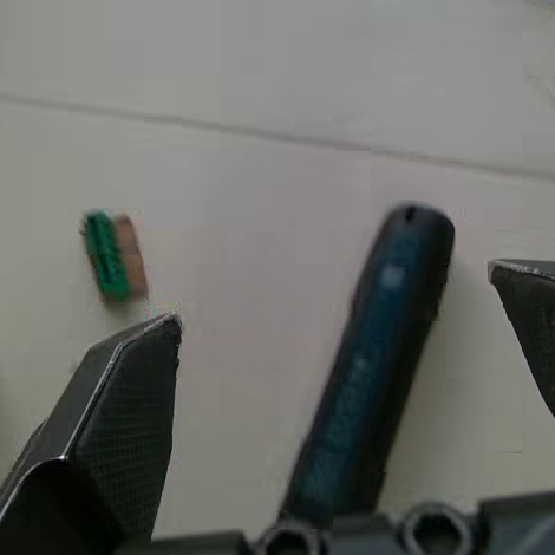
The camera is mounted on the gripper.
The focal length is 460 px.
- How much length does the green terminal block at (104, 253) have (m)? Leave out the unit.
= 0.042
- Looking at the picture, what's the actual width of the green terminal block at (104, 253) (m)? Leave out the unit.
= 0.014
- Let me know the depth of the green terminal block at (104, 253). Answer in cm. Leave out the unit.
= 21.0
